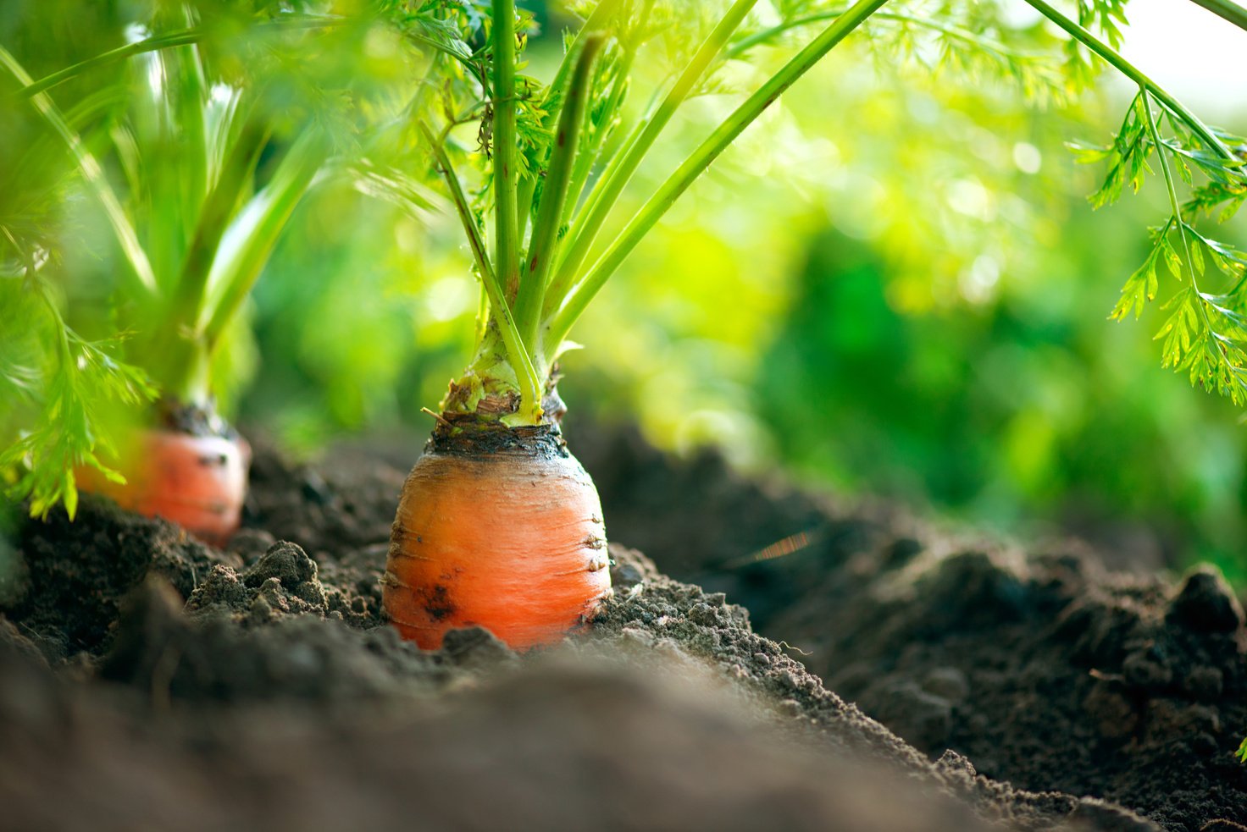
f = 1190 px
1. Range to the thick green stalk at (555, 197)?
21.7 cm
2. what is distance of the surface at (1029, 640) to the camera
29.2 cm
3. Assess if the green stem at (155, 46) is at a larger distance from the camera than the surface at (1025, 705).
nope
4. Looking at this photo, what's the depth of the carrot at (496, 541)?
22.3 cm
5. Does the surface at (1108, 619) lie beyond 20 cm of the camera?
yep
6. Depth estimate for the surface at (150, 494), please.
28.3 cm
